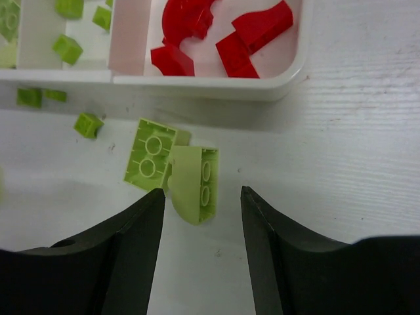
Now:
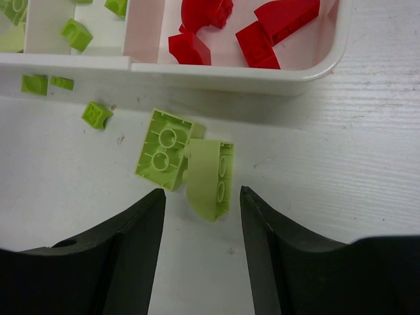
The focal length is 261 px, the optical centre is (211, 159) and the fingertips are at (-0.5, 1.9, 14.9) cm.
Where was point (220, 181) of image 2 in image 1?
[203, 185]
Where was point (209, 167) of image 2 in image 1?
[192, 172]
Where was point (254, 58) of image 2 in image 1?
[232, 67]
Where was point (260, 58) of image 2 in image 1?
[237, 67]
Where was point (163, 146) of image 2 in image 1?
[150, 153]
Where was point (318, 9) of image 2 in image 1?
[292, 18]
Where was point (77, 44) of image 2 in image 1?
[68, 59]
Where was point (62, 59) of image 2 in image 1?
[51, 74]
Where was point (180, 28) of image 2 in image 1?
[163, 40]
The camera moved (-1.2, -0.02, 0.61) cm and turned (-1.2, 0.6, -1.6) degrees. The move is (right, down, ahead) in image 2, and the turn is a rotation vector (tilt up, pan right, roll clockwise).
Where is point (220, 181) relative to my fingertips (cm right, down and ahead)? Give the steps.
In image 1: (203, 185)
Lens distortion: small
Corrected for the turn = (203, 185) rotated by (1.2, -0.6, 1.6) degrees = (200, 179)
Shift in x = 200 - 220 = -20 px
Pixels from centre = 200 - 211 = -11 px
Depth = (focal length * move right - pixels from centre * move ahead) / shift = (261 * (-1.2) - (-11) * 0.61) / (-20) = (-313.2 - (-6.71)) / (-20) = -306.49 / (-20) = 15.3 cm
Right of the camera = (x - centre x) * depth / focal length = (220 - 211) * 15.3 / 261 = 0.5 cm
Down from the camera = (y - centre y) * depth / focal length = (181 - 159) * 15.3 / 261 = 1.3 cm
From the fingertips = (right, down, depth) - fingertips = (0.5, 1.3, 15.3) - (-0.5, 1.9, 14.9) = (1.0, -0.6, 0.4) cm
Between the fingers? maybe
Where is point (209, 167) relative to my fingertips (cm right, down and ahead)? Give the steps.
In image 1: (192, 172)
Lens distortion: small
Corrected for the turn = (192, 172) rotated by (1.2, -0.6, 1.6) degrees = (189, 166)
Shift in x = 189 - 209 = -20 px
Pixels from centre = 189 - 211 = -22 px
Depth = (focal length * move right - pixels from centre * move ahead) / shift = (261 * (-1.2) - (-22) * 0.61) / (-20) = (-313.2 - (-13.42)) / (-20) = -299.78 / (-20) = 15.0 cm
Right of the camera = (x - centre x) * depth / focal length = (209 - 211) * 15.0 / 261 = -0.1 cm
Down from the camera = (y - centre y) * depth / focal length = (167 - 159) * 15.0 / 261 = 0.5 cm
From the fingertips = (right, down, depth) - fingertips = (-0.1, 0.5, 15.0) - (-0.5, 1.9, 14.9) = (0.4, -1.4, 0.1) cm
Between the fingers? maybe
